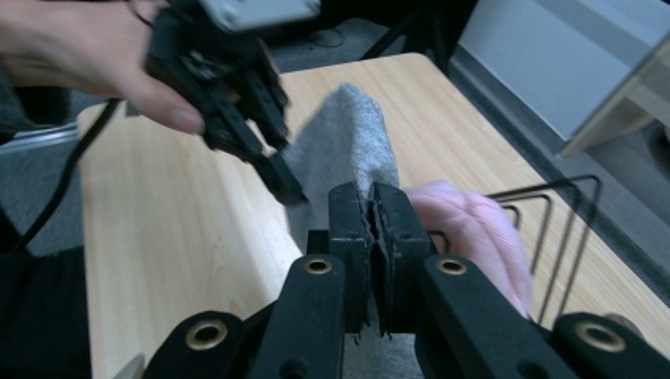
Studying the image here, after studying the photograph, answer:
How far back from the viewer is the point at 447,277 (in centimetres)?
6.6

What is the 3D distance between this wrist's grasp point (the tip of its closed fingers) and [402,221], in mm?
30

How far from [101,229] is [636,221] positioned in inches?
63.84

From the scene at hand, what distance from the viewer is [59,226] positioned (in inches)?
39.88

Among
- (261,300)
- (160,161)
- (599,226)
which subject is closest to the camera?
(261,300)

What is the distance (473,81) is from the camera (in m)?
1.662

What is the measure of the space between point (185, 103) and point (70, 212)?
1.118 meters

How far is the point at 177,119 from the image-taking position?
19.5 cm

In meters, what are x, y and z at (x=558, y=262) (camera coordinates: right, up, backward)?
(0.281, -0.093, -0.427)

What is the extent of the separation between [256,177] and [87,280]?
0.212 metres

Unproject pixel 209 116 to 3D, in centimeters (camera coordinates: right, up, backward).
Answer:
(-7.3, 4.3, -20.2)

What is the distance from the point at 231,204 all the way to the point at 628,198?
5.081ft

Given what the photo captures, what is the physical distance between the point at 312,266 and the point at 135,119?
51.4 centimetres

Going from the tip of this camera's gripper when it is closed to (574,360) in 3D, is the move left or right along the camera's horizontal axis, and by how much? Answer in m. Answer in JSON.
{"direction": "right", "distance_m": 0.027}

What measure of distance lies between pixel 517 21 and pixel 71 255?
1.660 meters

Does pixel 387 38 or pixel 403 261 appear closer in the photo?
pixel 403 261

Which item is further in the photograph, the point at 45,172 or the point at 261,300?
the point at 45,172

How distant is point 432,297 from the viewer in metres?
0.064

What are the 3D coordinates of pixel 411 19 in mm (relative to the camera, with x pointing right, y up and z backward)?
(329, 721, -1454)

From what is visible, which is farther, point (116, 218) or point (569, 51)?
point (569, 51)

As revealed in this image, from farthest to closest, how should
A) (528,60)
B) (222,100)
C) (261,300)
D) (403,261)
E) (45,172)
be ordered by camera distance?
(528,60), (45,172), (261,300), (222,100), (403,261)

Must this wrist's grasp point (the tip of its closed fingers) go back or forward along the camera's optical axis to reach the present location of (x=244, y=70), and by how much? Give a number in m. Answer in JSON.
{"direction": "forward", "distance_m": 0.105}

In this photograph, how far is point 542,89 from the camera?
55.13 inches

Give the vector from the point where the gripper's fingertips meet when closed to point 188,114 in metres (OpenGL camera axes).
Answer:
(-0.092, 0.049, -0.084)

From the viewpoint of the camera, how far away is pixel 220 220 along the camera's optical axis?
40.8cm

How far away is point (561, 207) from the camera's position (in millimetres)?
482

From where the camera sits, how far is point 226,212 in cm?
41.5
